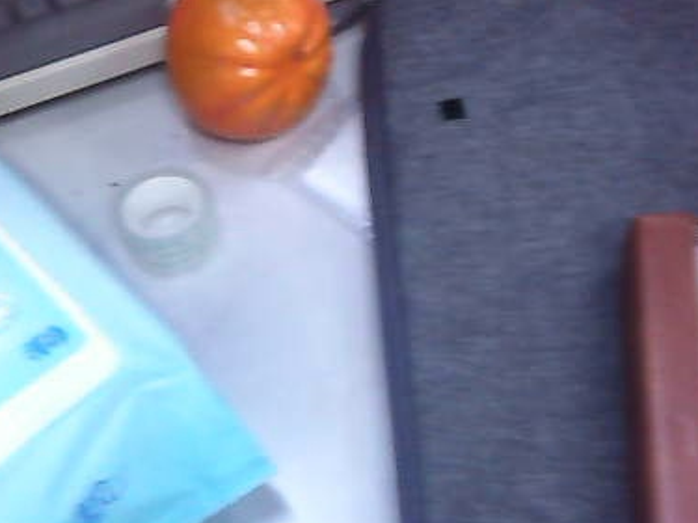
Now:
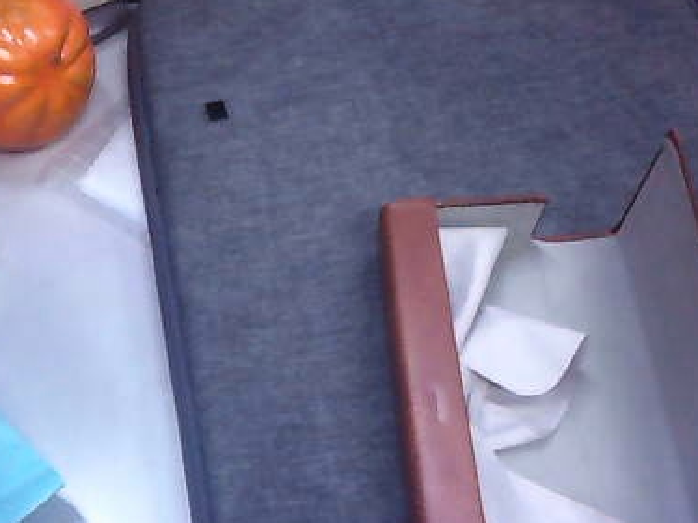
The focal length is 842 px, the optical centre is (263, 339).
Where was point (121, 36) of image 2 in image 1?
[356, 30]
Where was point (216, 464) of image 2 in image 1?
[429, 471]
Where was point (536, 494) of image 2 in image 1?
out of view
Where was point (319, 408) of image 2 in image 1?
[541, 426]
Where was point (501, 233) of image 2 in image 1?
out of view
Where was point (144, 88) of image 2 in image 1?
[378, 84]
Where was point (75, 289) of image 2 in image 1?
[294, 280]
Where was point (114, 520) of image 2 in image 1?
[319, 513]
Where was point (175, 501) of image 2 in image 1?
[381, 503]
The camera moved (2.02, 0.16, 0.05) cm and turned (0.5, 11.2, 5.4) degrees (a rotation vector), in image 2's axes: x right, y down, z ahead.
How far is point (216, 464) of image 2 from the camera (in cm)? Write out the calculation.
In image 1: (429, 471)
Lens distortion: small
With the camera's turn undone = (429, 471) rotated by (-0.5, -11.2, -5.4) degrees = (274, 468)
Parallax in x = 274 - 216 = 58 px
Pixels from centre = 274 - 263 = 11 px
Depth = (focal length * move right - pixels from centre * move ahead) / parallax = (842 * 2.02 - 11 * 0.05) / 58 = (1700.84 - 0.55) / 58 = 1700.29 / 58 = 29.3 cm
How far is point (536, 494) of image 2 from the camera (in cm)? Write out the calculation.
In image 1: out of view, so can't triangulate
Estimated depth ≈ 27.9 cm
